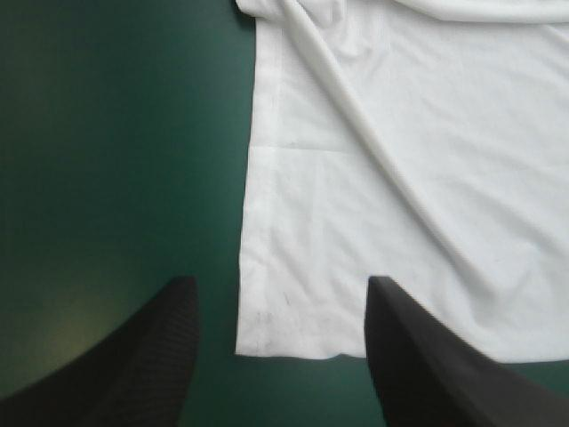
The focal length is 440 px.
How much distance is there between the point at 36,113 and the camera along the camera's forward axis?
13.76 inches

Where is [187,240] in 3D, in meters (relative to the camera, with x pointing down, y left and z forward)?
(0.037, 0.072, 0.336)

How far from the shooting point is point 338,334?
12.82 inches

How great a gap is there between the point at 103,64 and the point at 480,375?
36.1cm

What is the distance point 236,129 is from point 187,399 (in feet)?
0.671

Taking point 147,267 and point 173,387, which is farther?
point 147,267

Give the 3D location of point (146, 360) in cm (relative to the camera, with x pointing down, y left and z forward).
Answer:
(3.0, 2.4, 7.9)

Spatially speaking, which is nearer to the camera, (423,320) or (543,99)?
(423,320)

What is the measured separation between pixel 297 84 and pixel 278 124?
3.7 cm

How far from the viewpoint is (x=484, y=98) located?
36.3cm

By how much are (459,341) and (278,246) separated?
253 millimetres

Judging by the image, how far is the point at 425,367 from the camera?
7.7cm

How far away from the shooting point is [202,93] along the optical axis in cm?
35.7

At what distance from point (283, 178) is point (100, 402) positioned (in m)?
0.287

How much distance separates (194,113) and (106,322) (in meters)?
0.171

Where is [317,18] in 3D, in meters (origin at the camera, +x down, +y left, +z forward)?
(-0.144, -0.031, 0.367)

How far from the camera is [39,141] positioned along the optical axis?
34.6 cm

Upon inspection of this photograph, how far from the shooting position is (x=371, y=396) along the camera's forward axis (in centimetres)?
32.1

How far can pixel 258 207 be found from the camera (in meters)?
0.340

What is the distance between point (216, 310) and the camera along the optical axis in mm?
328
